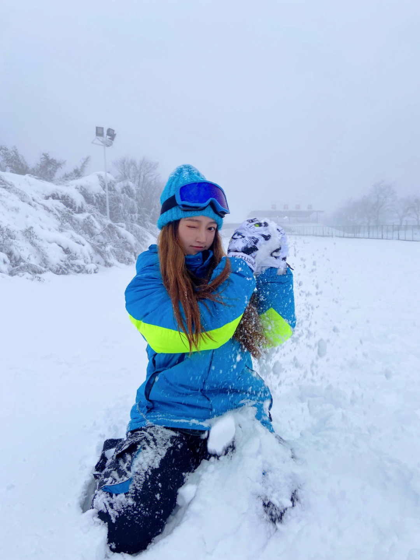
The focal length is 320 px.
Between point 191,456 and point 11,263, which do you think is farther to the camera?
point 11,263

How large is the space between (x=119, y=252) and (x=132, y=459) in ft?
39.5

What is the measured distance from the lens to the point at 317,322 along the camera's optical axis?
187 inches

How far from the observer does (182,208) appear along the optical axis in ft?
5.24

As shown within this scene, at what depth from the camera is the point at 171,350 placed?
152 cm

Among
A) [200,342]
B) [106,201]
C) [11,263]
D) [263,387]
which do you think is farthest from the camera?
[106,201]

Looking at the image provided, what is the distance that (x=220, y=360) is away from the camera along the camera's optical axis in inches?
65.5

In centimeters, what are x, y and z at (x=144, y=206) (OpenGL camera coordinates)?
(-345, 389, -1681)

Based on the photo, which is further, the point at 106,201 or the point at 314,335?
the point at 106,201

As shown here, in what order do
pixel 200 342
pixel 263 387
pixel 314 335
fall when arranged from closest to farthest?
pixel 200 342, pixel 263 387, pixel 314 335

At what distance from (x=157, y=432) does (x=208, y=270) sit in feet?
2.84

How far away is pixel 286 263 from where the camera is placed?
6.01 ft

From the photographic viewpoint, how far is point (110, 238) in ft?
42.6

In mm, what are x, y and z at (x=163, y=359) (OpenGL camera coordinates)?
(-246, -421, -1686)

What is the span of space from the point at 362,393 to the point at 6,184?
39.2ft

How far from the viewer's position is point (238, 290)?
1497 millimetres

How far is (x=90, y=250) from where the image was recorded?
1109 cm

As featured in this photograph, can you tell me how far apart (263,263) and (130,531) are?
1.40m

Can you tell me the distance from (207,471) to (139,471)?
37cm

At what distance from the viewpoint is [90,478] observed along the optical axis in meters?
1.82

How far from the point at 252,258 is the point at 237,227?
24cm

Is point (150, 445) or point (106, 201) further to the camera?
point (106, 201)

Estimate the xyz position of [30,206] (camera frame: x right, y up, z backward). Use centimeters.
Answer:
(-595, 243, -1052)
